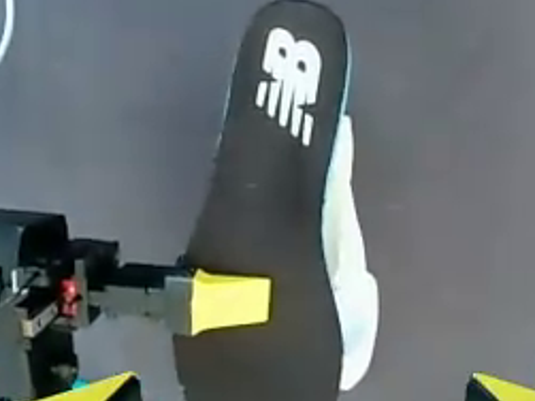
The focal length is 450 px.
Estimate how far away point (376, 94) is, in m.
0.45
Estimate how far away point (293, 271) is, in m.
0.22
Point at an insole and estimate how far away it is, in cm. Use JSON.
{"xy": [271, 244], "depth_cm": 21.7}
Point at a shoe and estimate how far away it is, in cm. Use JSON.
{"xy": [359, 267], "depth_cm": 39.1}
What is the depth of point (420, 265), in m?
0.46
